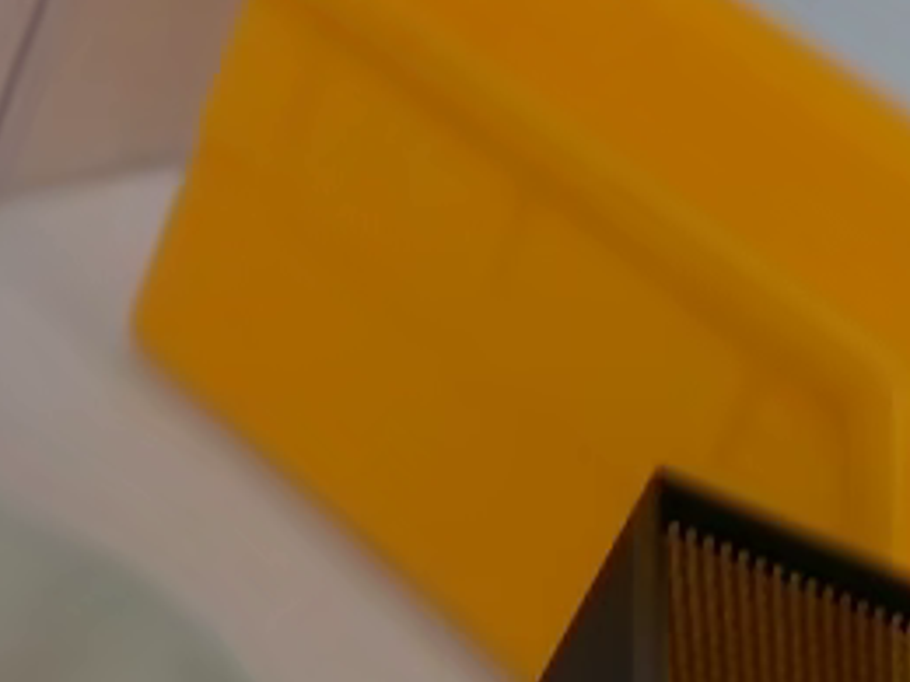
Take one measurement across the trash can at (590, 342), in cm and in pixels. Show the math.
Real size ≈ 16.7 cm
Opposite edges: (421, 594), (797, 37)
Size in the image = √((797 − 421)² + (594 − 37)²) = 672 px
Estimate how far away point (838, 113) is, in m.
0.53
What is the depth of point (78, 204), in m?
0.56
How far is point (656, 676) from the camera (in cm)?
30.5
